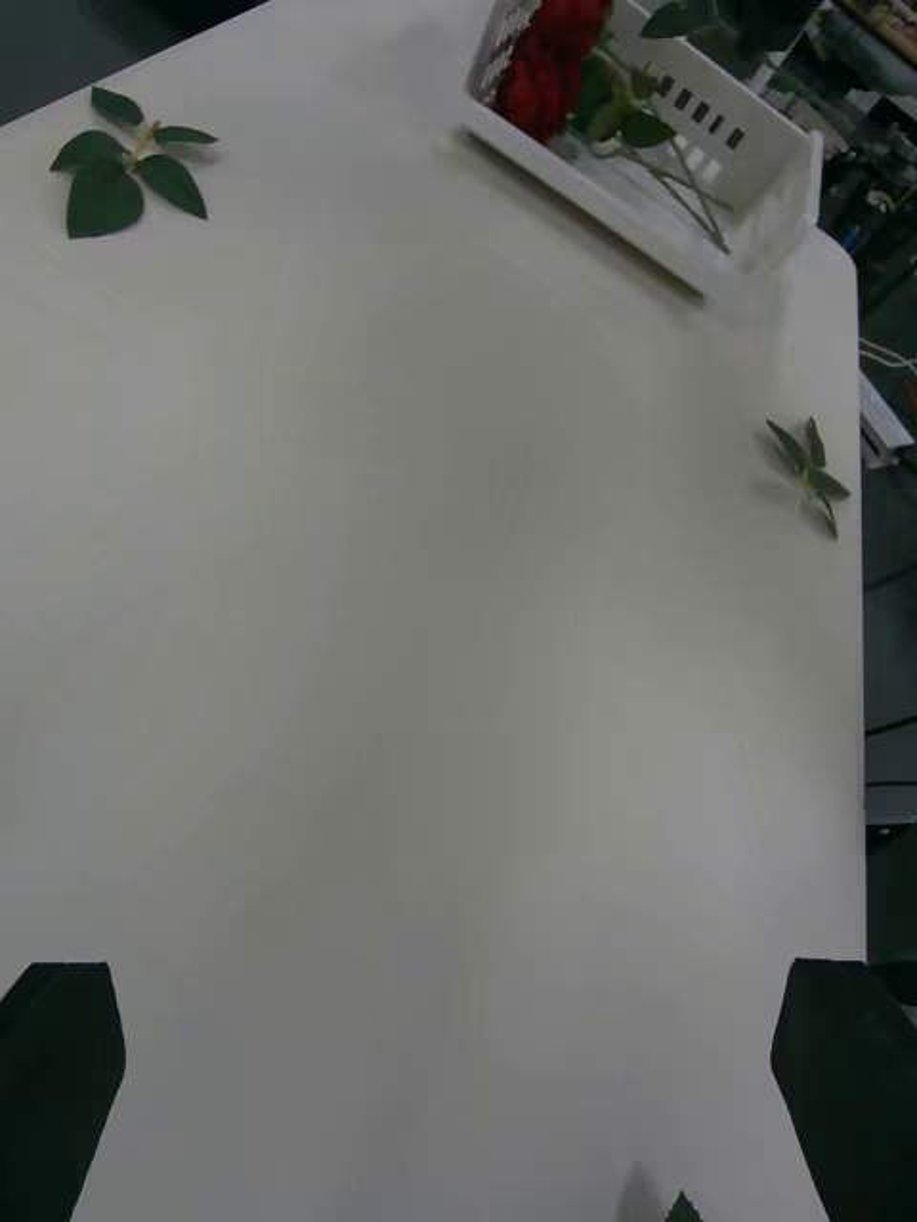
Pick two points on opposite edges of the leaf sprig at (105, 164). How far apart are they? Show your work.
Actual size ≈ 8.5 cm
Edges: (57, 160), (190, 173)
Apparent size = √((190 - 57)² + (173 - 160)²) = 134 px
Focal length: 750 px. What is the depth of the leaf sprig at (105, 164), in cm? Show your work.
Depth = focal length × actual size / apparent size = 750 × 8.5 / 134 = 47.6 cm
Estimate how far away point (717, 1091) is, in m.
0.371
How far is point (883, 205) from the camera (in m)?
1.187
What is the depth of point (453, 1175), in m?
0.305
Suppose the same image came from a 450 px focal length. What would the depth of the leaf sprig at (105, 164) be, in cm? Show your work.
Depth = focal length × actual size / apparent size = 450 × 8.5 / 134 = 28.5 cm
